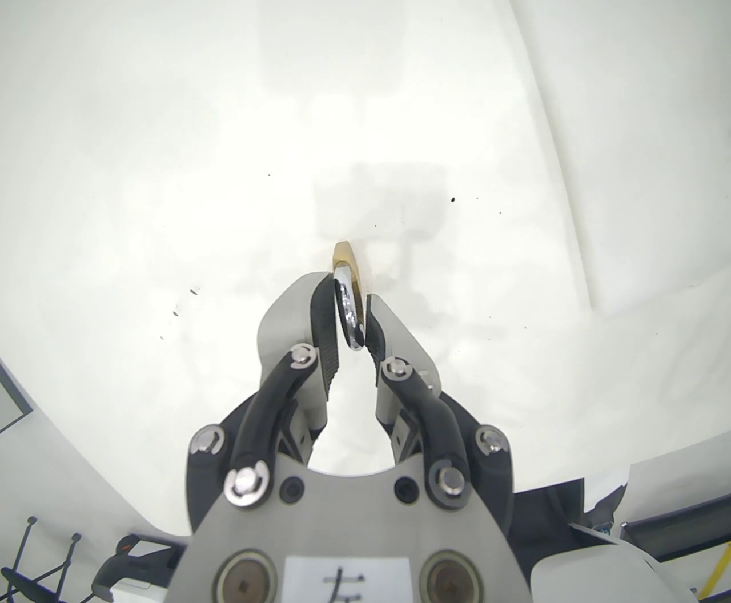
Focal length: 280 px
I'm wondering how far the point at 145,272 is from the point at 385,90. Give it in mm. Leave out the unit.
=> 177
What's the range from the camera to the point at 385,90, in mm? Leave out the unit.
=> 125
depth from camera for the point at 205,181
Give it in mm. Leave out the unit.
=> 147
Where along the depth axis is the point at 304,271, counting from the camera, in mm? Leave out the unit.
=> 164
Judging from the image, how far is the point at 205,181 from the point at 187,297, in mm? Leave out the unit.
=> 75
